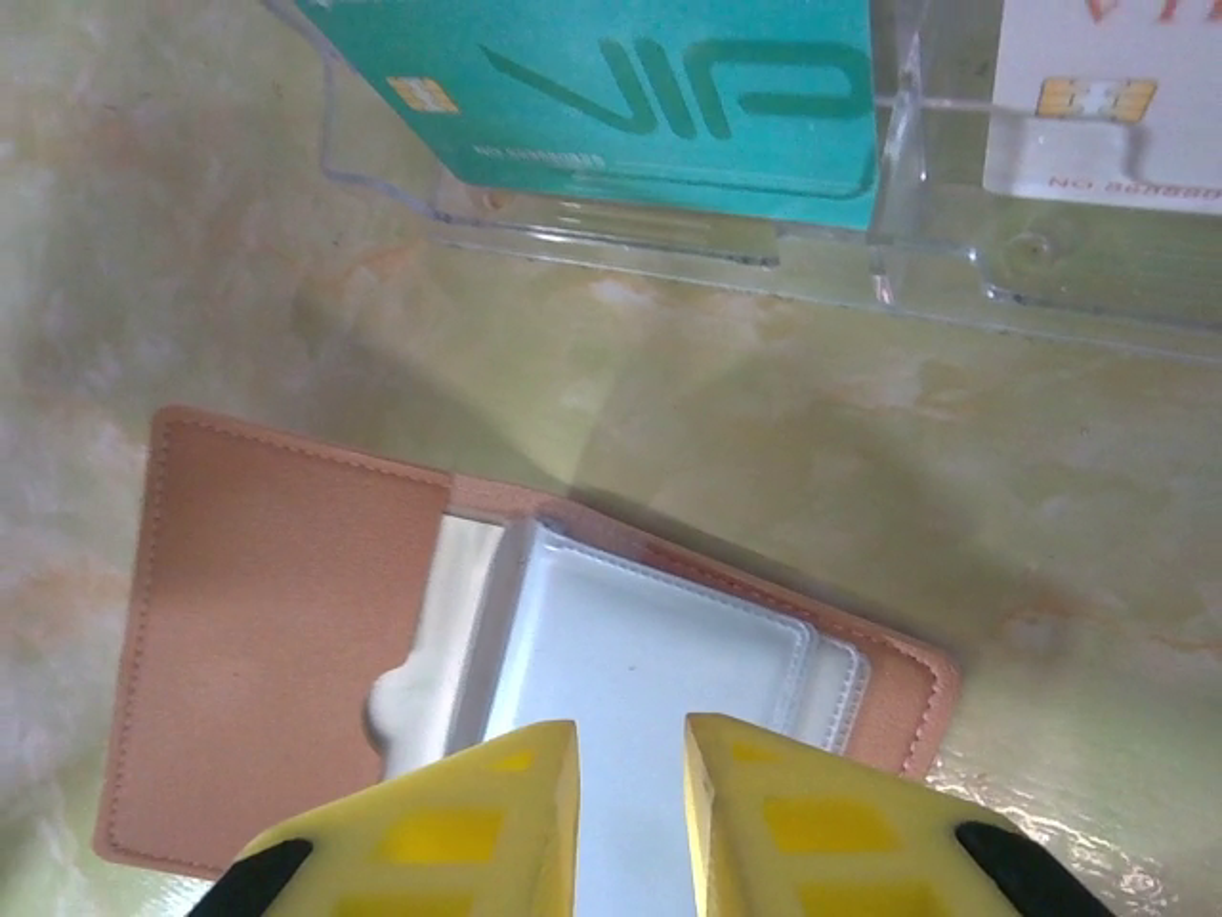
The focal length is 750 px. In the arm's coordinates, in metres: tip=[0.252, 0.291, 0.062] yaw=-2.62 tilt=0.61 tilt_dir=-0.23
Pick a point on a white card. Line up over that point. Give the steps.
White card: pixel (1106, 96)
Spot straight below the gripper: (747, 650)
Offset right in the picture ≈ 0.053 m
Offset up in the picture ≈ 0.077 m
Picture right, in the arm's axes = (cos(yaw), sin(yaw)) = (cos(-2.62), sin(-2.62)) = (-0.867, -0.498)
Picture up, in the arm's axes = (-sin(yaw), cos(yaw)) = (0.498, -0.867)
Move = offset right * picture right + offset up * picture up = 0.053 * (-0.867, -0.498) + 0.077 * (0.498, -0.867) = (-0.008, -0.093) m
New position = tip + move = (0.252, 0.291) + (-0.008, -0.093) = (0.244, 0.198) m
Distance to move = sqrt((-0.008)^2 + (-0.093)^2) = 0.093 m
Lined up already (within 0.02 m)? 0.093 >= 0.02, so no
